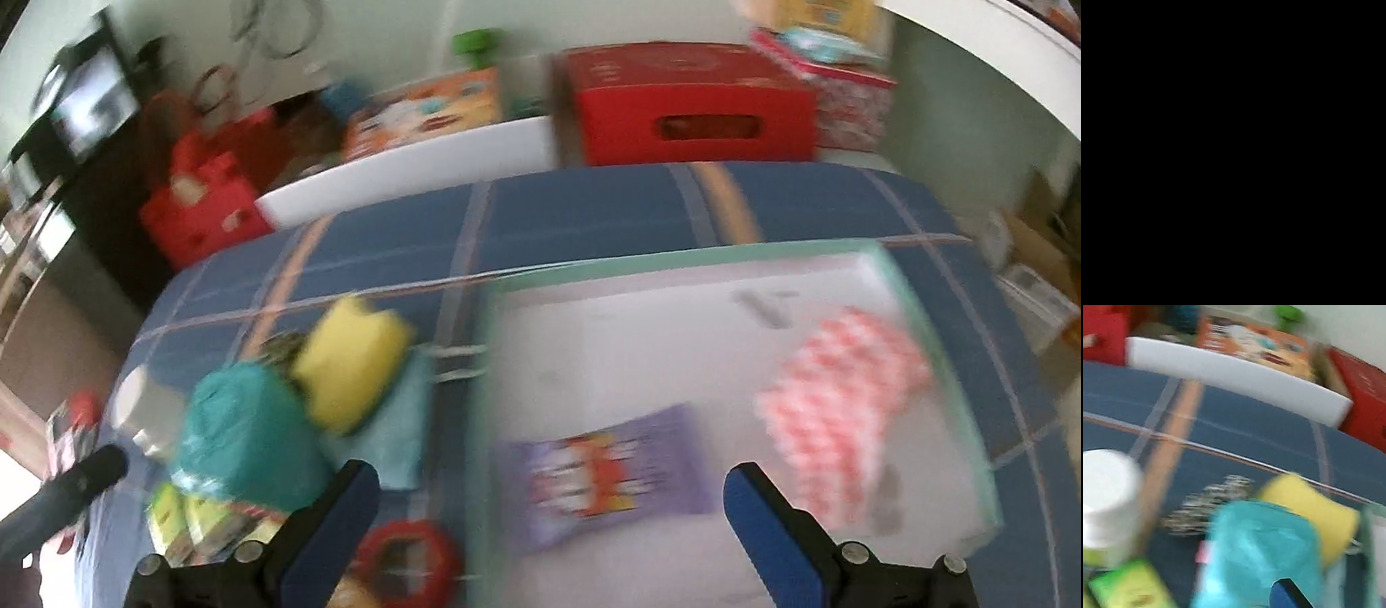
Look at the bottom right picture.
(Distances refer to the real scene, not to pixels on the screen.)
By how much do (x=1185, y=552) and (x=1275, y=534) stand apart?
0.100 m

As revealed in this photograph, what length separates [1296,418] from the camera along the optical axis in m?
0.458

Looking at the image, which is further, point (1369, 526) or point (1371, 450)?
point (1371, 450)

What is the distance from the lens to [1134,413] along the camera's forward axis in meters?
0.351

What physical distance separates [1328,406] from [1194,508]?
0.375m

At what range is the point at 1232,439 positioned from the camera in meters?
0.369

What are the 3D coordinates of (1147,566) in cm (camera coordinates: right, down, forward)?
(-6.7, 8.6, 20.5)

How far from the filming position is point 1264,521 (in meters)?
0.190

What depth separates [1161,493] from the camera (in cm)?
28.0

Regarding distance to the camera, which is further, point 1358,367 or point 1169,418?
point 1358,367

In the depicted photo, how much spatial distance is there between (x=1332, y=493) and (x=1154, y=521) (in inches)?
9.11

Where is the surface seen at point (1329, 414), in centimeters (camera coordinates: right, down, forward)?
(18.2, -8.2, 51.8)

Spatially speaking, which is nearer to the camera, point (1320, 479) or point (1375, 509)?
point (1375, 509)

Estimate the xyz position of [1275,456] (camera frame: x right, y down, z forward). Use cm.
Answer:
(5.4, -0.1, 37.3)

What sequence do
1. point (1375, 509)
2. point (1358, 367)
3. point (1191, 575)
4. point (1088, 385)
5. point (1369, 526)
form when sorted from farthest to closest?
point (1358, 367)
point (1088, 385)
point (1375, 509)
point (1369, 526)
point (1191, 575)

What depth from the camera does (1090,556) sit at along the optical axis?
18.2 centimetres

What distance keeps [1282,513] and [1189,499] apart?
0.379ft

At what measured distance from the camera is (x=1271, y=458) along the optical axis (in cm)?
36.7

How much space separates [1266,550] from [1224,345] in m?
0.459

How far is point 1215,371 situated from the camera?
0.477m

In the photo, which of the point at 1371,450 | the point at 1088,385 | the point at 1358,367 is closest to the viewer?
the point at 1088,385

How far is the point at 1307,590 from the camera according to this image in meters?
0.167

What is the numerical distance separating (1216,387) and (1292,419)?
0.142 m
